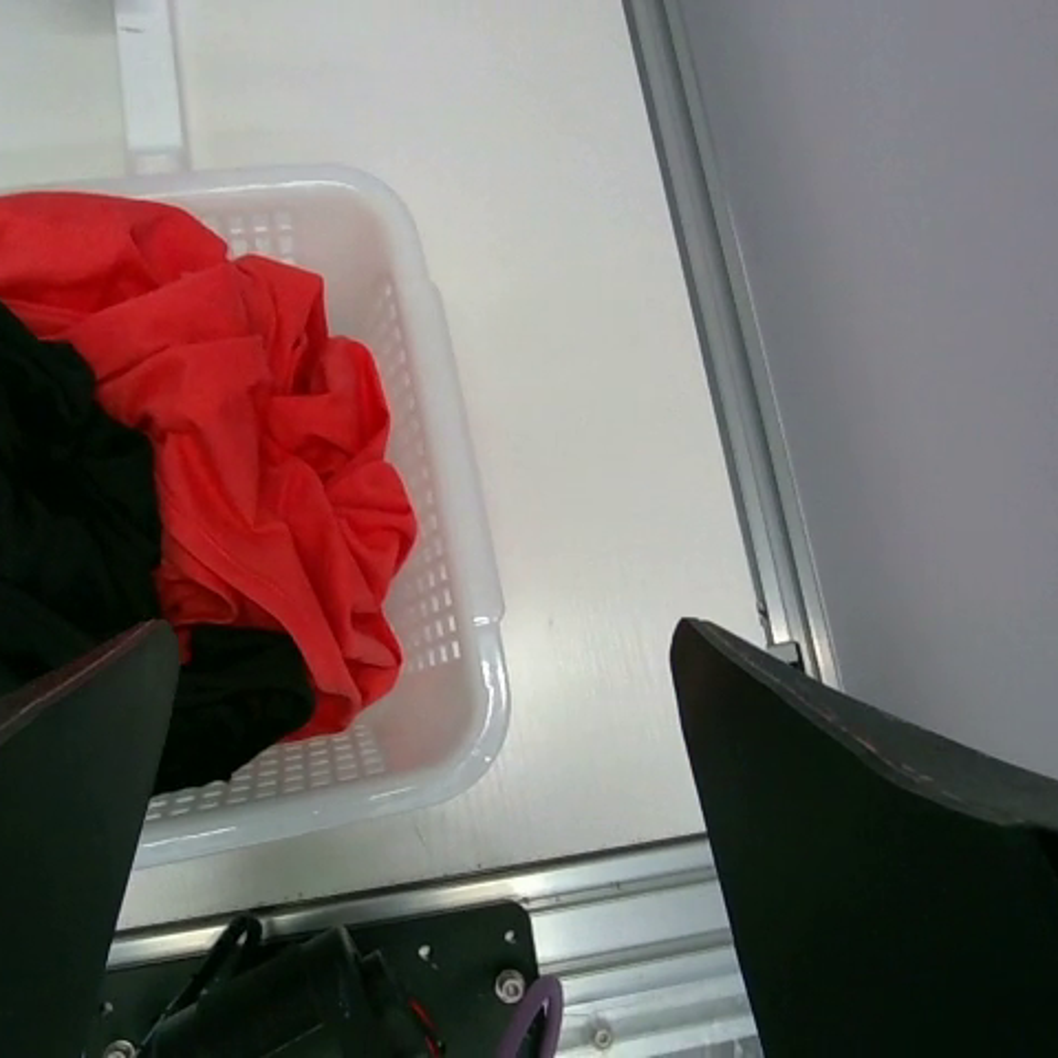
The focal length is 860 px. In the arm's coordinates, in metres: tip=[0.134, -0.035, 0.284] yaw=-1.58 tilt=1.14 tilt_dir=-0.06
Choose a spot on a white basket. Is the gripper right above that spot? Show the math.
White basket: pixel (428, 739)
Going straight down, the gripper lands at: (362, 715)
Error right in the picture ≈ 0.024 m
Error up in the picture ≈ -0.011 m
Picture right, in the arm's axes = (cos(yaw), sin(yaw)) = (cos(-1.58), sin(-1.58)) = (-0.009, -1.000)
Picture up, in the arm's axes = (-sin(yaw), cos(yaw)) = (1.000, -0.009)
Move = error right · picture right + error up · picture up = 0.024 · (-0.009, -1.000) + (-0.011) · (1.000, -0.009) = (-0.011, -0.024) m
Goal = tip + move = (0.134, -0.035) + (-0.011, -0.024) = (0.123, -0.059) m
Length of the move = √((-0.011)² + (-0.024)²) = 0.026 m
Lined up (within 0.02 m)? 0.026 ≥ 0.02, so no
